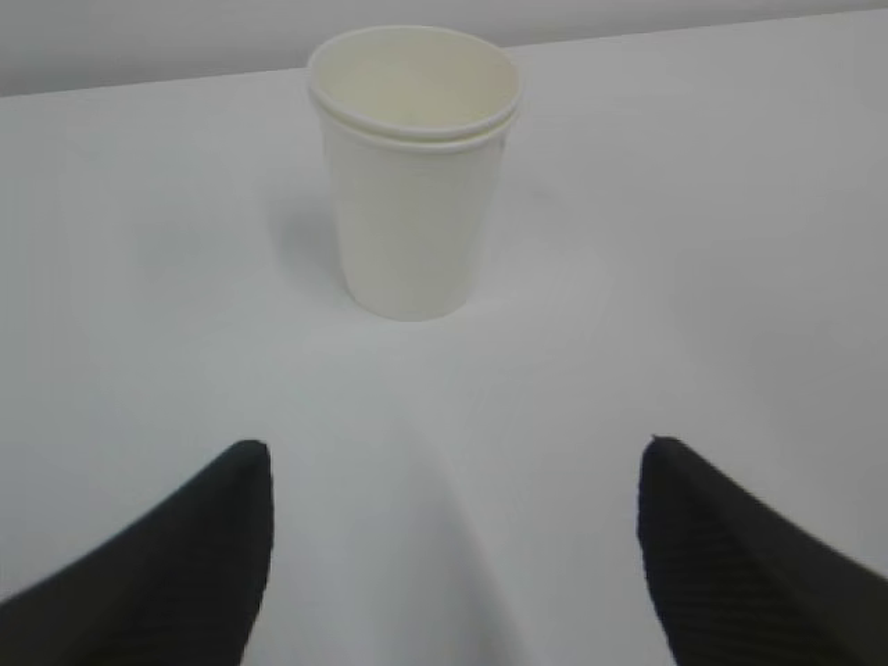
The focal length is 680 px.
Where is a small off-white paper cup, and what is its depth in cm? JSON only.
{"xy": [415, 174], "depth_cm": 20.6}
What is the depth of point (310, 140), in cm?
34.6
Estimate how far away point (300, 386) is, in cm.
23.1
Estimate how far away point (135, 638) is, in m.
0.07
